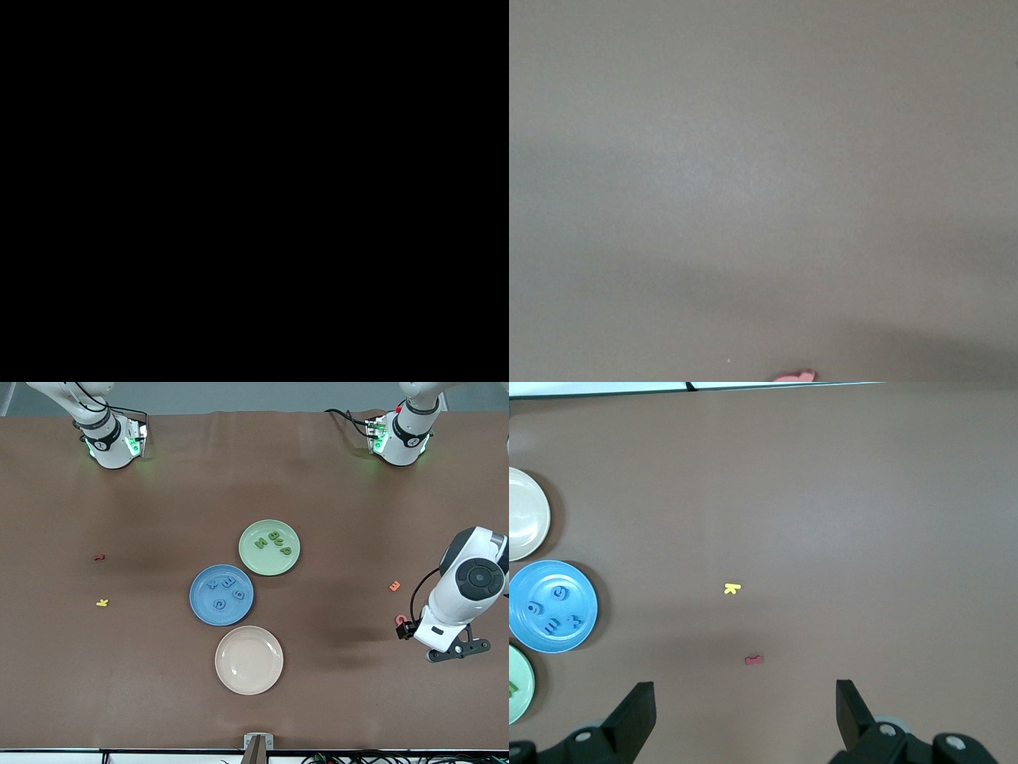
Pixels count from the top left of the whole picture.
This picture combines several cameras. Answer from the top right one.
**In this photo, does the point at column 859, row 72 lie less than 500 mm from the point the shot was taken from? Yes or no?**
Yes

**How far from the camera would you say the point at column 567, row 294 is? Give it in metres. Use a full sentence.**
The range from the camera to the point at column 567, row 294 is 0.370 m.

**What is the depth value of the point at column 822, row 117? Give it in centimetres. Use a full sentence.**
From the lens, the point at column 822, row 117 is about 32.6 cm away.

